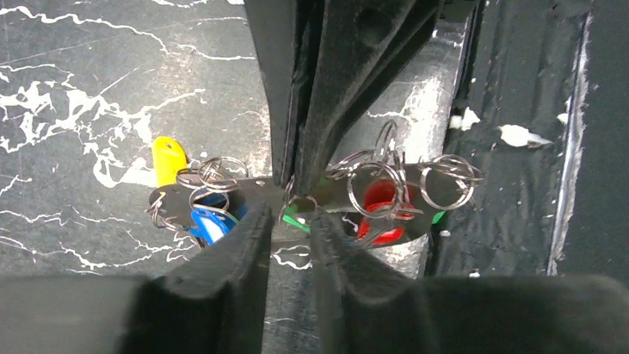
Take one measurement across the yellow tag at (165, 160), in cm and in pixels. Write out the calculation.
Actual size ≈ 2.1 cm
Endpoints: (153, 163), (186, 157)
Size in pixels = √((186 − 153)² + (163 − 157)²) = 34 px
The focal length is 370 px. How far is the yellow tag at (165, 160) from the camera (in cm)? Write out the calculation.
Depth = focal length × actual size / size in pixels = 370 × 2.1 / 34 = 22.9 cm
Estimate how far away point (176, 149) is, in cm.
23.7
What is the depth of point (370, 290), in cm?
6.5
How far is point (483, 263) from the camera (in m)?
0.220
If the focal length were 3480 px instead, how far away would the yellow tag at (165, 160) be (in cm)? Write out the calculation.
Depth = focal length × actual size / size in pixels = 3480 × 2.1 / 34 = 214.9 cm
